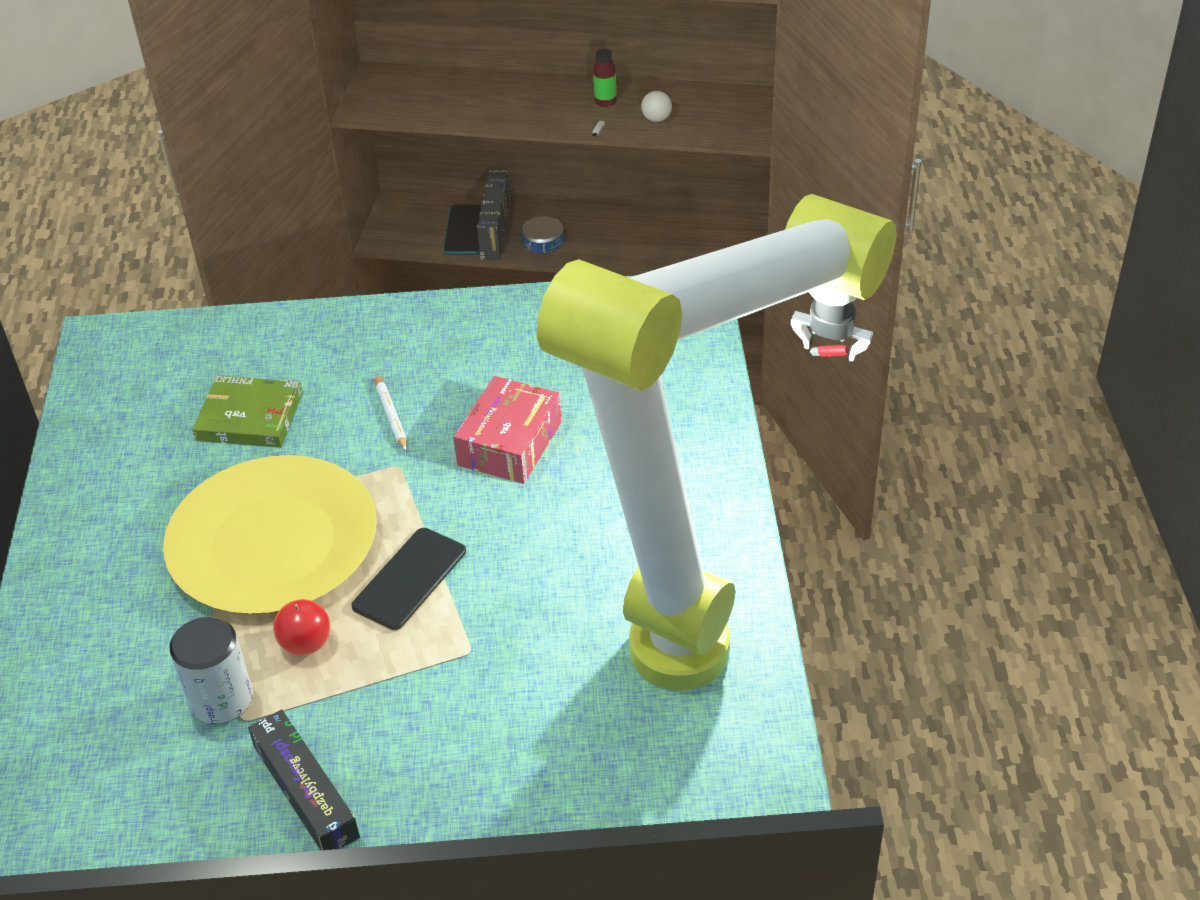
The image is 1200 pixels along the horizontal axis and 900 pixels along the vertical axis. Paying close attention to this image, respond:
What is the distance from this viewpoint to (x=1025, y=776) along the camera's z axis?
2.885m

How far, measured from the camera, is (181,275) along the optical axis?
3929 millimetres

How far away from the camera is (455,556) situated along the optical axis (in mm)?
2090

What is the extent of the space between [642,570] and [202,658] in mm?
494

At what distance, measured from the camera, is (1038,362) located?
11.855 feet

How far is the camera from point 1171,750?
2.911m

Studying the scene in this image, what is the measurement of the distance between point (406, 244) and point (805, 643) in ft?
3.766

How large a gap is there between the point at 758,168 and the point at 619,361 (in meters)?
2.027

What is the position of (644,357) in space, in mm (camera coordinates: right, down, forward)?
(38, -80, 1467)

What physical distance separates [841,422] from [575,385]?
100.3 centimetres

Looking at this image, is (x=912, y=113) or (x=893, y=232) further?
(x=912, y=113)

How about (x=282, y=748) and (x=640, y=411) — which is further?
(x=282, y=748)

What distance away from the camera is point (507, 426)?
7.174 ft

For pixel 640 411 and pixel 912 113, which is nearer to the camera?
pixel 640 411

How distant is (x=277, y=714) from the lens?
1894 mm

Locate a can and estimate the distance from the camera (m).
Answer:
(211, 670), 1.864 m

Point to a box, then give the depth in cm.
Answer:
[508,429], 218.3 cm

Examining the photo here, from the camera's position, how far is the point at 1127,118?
3973 mm

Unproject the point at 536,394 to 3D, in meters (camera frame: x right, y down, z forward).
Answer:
(-0.083, -0.073, 2.227)
